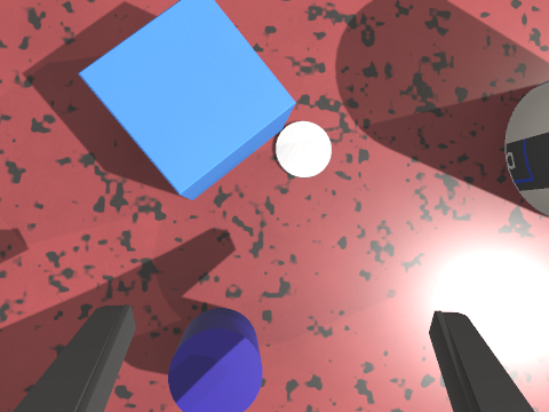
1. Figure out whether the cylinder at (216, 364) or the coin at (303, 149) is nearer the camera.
cylinder
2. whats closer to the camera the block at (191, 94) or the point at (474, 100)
block at (191, 94)
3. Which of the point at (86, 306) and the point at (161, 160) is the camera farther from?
point at (86, 306)
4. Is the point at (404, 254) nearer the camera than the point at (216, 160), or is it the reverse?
point at (216, 160)
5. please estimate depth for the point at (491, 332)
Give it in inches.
8.0
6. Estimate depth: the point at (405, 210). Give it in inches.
7.9
